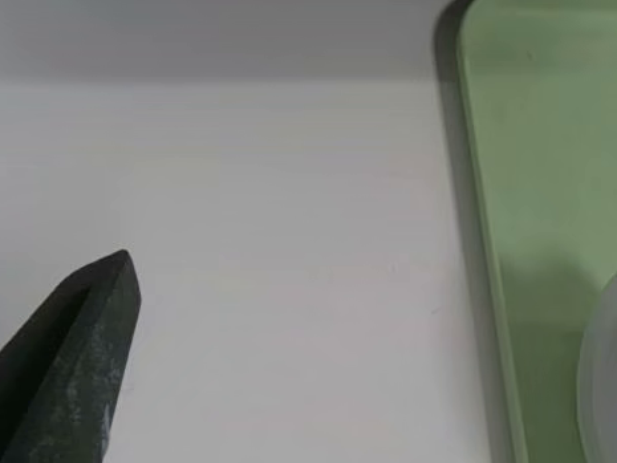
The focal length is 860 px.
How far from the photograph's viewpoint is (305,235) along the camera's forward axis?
35.5 centimetres

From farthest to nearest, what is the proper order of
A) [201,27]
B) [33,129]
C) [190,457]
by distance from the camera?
[201,27] → [33,129] → [190,457]

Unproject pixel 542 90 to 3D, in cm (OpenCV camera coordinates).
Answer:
(10.9, -6.5, 39.7)

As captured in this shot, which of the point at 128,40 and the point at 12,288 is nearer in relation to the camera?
the point at 12,288

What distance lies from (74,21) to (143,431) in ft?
0.57

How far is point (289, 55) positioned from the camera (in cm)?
38.4

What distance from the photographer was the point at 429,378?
1.120 ft

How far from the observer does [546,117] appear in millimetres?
392

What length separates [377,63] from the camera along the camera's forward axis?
0.39 meters

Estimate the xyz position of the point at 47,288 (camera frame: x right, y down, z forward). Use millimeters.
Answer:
(-97, 22, 331)

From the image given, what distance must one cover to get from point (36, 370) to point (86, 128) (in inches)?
10.58

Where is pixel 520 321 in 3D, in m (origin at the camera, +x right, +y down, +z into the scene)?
(0.090, 0.038, 0.355)

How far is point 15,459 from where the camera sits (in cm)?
8.4

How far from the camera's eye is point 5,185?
34.3 cm

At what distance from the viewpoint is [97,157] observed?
353 mm

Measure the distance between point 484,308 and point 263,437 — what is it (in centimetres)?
10.8

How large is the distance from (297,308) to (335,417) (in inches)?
1.80

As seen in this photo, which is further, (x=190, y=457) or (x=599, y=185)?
(x=599, y=185)

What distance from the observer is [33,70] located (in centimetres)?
36.1

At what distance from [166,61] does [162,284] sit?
3.85 inches

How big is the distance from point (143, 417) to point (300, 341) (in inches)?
2.60

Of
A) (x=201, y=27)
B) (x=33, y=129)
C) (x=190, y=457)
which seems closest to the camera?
(x=190, y=457)

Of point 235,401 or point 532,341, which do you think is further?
point 532,341
